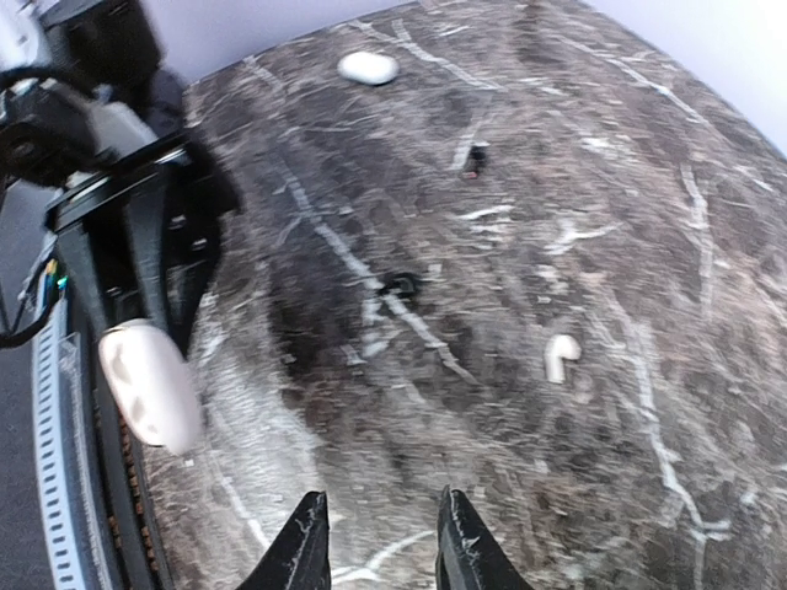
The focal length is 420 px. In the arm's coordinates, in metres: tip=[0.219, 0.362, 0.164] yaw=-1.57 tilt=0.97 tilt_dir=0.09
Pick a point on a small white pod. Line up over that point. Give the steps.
Small white pod: at (145, 369)
Where the gripper would land: (416, 512)
Offset right in the picture ~ -0.090 m
Offset up in the picture ~ 0.044 m
Picture right, in the arm's axes = (cos(yaw), sin(yaw)) = (cos(-1.57), sin(-1.57)) = (0.001, -1.000)
Picture up, in the arm's axes = (-sin(yaw), cos(yaw)) = (1.000, 0.001)
Move = offset right * picture right + offset up * picture up = -0.090 * (0.001, -1.000) + 0.044 * (1.000, 0.001) = (0.044, 0.090) m
Target = tip + move = (0.219, 0.362) + (0.044, 0.090) = (0.263, 0.452) m
Length of the move = sqrt(0.044**2 + 0.090**2) = 0.100 m
Lined up before the move (within 0.02 m)? 0.100 >= 0.02, so no
